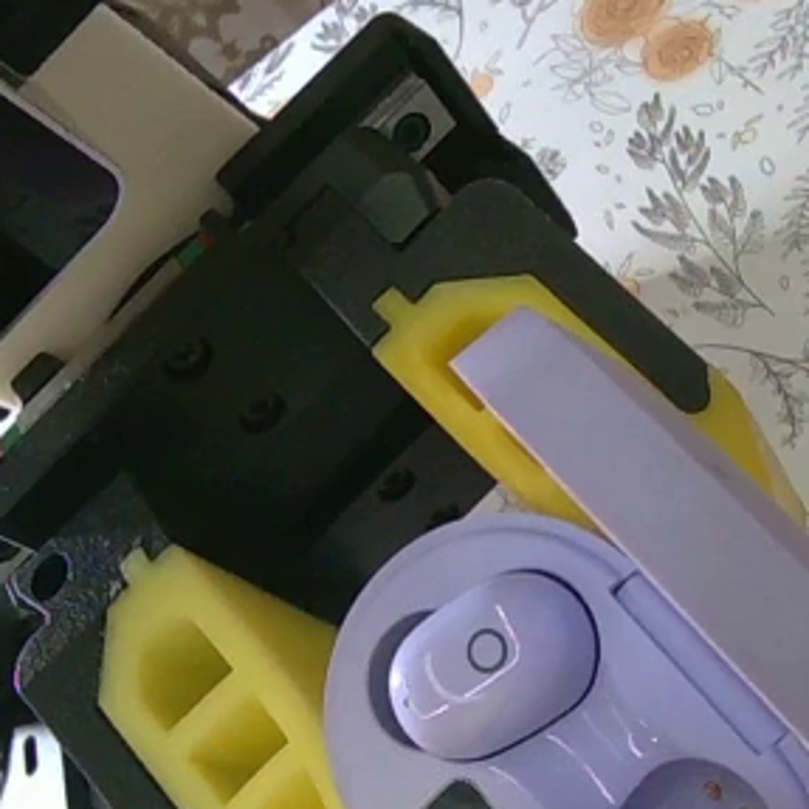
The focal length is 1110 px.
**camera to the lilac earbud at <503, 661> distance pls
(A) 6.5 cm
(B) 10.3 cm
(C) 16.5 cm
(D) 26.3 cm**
B

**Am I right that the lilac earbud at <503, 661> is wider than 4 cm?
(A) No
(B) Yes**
A

